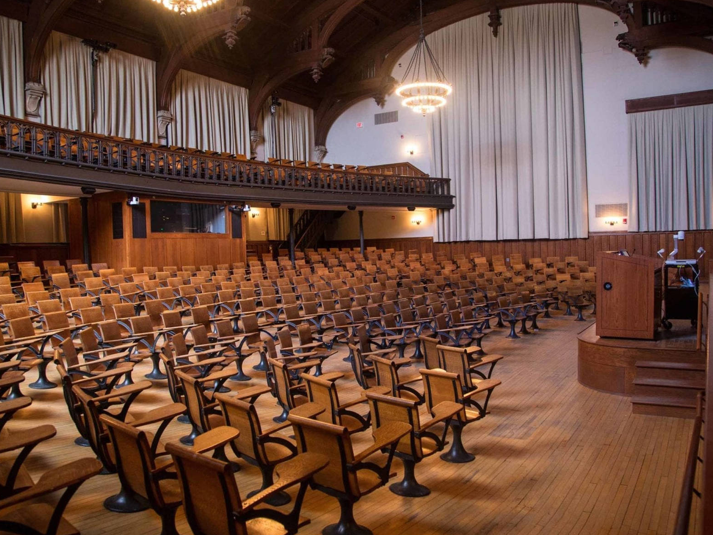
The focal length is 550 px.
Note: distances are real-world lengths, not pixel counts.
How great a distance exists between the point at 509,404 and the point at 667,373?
63.5 inches

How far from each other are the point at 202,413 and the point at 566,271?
12.3 m

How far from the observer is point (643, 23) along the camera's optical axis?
1618 cm

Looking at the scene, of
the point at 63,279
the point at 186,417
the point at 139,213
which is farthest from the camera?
the point at 139,213

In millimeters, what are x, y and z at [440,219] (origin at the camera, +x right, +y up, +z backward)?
(3128, 1773, -20482)

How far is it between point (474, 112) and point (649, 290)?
48.9 feet

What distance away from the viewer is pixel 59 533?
95.6 inches

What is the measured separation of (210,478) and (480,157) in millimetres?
18828

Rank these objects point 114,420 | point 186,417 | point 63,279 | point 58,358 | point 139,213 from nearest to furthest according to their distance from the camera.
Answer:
point 114,420, point 58,358, point 186,417, point 63,279, point 139,213

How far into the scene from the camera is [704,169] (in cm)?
1581

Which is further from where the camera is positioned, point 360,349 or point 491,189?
point 491,189

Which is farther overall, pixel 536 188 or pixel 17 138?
pixel 536 188

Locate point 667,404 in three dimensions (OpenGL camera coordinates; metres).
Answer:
(2.97, -1.31, -5.21)

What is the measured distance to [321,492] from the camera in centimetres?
345

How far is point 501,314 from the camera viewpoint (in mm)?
10281

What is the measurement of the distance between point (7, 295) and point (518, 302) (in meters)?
8.13

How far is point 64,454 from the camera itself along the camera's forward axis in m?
4.13

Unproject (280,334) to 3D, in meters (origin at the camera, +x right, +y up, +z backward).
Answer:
(-0.81, -0.73, -5.88)

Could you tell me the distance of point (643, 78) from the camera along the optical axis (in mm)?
16745

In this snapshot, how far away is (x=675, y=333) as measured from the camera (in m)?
6.65

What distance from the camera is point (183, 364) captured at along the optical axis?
5.28 meters

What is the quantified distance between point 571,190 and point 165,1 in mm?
13277

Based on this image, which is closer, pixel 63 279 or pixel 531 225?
pixel 63 279
